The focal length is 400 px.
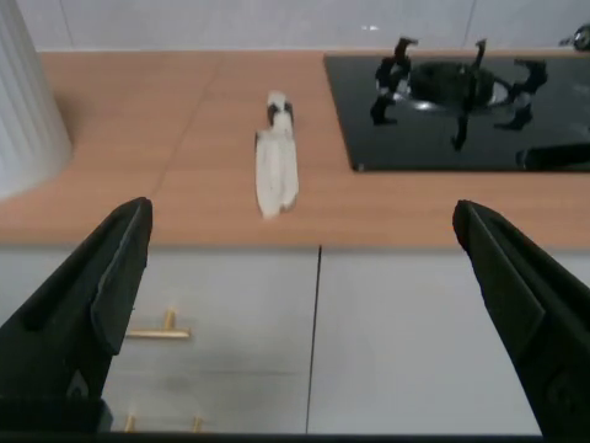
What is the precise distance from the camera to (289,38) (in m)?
0.811

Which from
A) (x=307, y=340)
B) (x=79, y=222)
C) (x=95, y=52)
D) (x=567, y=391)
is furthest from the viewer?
(x=95, y=52)

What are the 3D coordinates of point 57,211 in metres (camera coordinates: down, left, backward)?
(-0.010, 0.229, -0.376)

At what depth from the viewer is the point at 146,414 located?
2.109ft

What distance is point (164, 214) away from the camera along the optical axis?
0.373 metres

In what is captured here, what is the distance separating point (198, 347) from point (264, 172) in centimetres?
25.6

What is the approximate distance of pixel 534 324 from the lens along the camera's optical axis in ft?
0.295

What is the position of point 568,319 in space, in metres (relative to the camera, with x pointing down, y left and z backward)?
(0.020, -0.055, -0.083)

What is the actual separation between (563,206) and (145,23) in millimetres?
776

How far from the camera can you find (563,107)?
0.550 meters

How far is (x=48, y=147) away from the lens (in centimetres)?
40.9

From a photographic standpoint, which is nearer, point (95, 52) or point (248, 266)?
point (248, 266)

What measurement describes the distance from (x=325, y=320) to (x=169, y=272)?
0.193 metres

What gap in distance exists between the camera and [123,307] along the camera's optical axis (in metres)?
0.101

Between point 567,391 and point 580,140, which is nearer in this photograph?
point 567,391

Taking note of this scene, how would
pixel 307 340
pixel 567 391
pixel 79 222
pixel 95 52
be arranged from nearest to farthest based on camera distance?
pixel 567 391 → pixel 79 222 → pixel 307 340 → pixel 95 52

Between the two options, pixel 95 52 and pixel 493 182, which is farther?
pixel 95 52

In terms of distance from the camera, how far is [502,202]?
39.6 cm

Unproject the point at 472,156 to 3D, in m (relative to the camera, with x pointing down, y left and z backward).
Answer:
(-0.071, -0.195, -0.450)

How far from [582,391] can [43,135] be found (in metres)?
0.470

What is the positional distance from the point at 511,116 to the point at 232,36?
545mm

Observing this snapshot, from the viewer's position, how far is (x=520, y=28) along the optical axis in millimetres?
824

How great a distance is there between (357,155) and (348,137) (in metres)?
0.041
